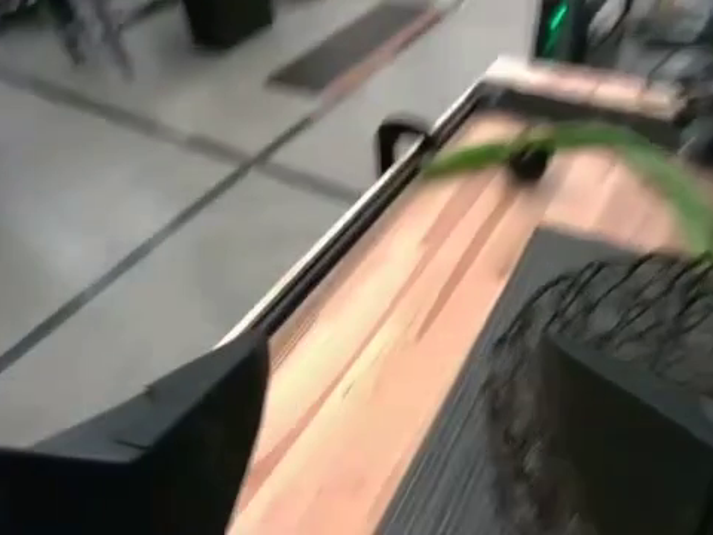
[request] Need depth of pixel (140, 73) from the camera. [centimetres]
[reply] 312 cm.
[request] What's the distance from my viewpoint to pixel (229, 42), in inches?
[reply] 125 in.
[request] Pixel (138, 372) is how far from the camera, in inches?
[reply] 60 in.
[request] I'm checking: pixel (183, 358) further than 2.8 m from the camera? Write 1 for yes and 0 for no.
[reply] 0
